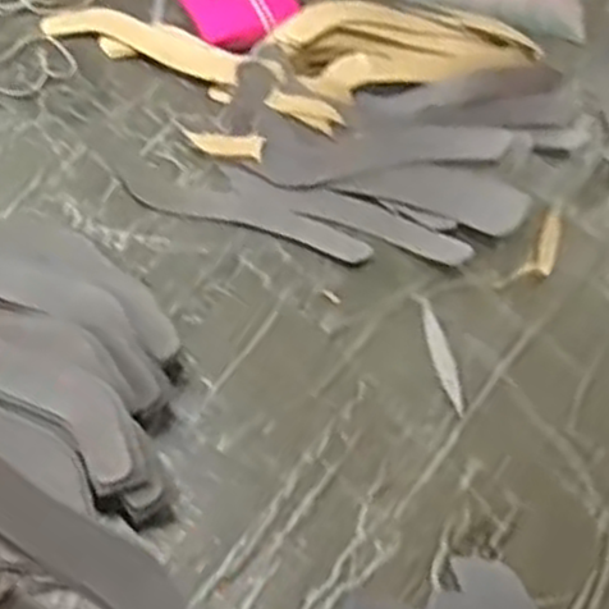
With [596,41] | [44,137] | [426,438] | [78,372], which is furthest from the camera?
[596,41]

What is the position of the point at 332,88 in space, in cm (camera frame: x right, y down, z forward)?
(1.6, -12.8, 57.9)

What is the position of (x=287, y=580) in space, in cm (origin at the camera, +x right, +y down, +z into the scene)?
(-0.8, 12.3, 44.7)

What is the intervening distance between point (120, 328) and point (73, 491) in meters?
0.080

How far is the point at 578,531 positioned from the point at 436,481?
2.69 inches

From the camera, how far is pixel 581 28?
2.151 ft

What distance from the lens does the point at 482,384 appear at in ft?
1.686

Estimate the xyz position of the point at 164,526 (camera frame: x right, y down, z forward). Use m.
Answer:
(-0.065, 0.102, 0.450)

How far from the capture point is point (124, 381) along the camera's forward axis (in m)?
0.450

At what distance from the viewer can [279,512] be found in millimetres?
462

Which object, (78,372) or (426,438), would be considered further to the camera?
(426,438)

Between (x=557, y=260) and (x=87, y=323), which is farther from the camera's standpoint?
(x=557, y=260)

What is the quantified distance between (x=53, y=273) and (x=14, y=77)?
155 millimetres

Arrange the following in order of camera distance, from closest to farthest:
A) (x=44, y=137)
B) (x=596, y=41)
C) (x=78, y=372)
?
(x=78, y=372) → (x=44, y=137) → (x=596, y=41)

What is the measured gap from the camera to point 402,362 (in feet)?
1.680

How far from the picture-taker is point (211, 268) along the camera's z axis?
20.55 inches

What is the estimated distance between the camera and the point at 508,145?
56.7 centimetres

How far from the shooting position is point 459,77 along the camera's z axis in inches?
23.67

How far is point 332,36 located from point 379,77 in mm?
38

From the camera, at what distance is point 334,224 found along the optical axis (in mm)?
543

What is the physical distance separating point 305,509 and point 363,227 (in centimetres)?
16.3

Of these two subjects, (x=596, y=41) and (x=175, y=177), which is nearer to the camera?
(x=175, y=177)

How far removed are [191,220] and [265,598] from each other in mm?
204
